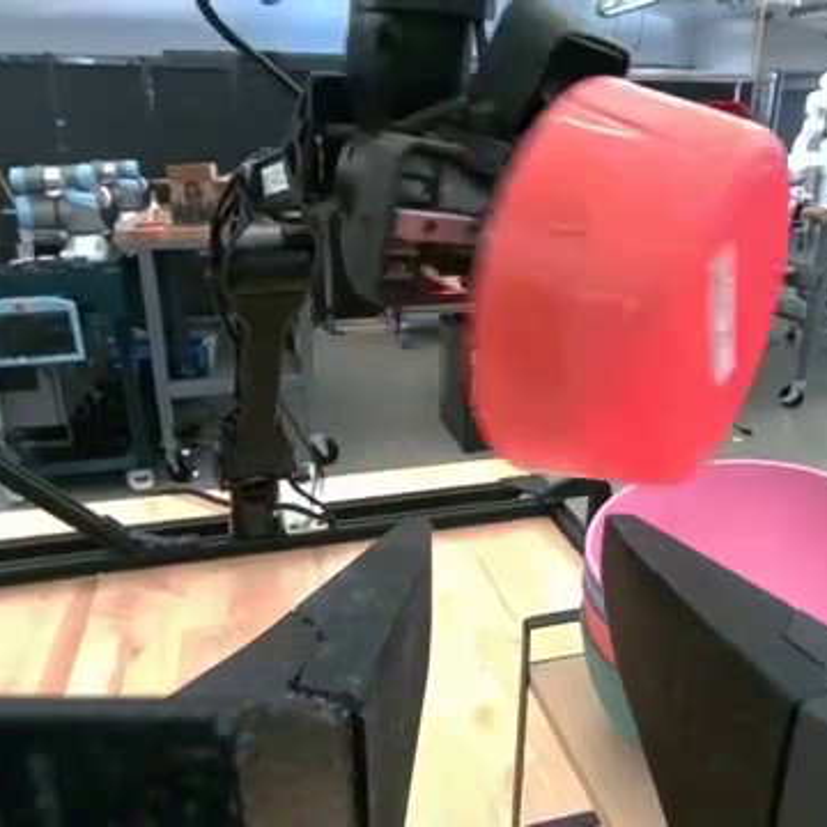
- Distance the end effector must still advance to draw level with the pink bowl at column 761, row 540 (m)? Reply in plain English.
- 0.266 m ahead.
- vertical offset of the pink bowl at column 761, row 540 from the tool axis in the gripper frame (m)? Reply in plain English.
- You'd move 0.151 m down.
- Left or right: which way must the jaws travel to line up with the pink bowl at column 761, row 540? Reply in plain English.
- Pretty sure it's right.
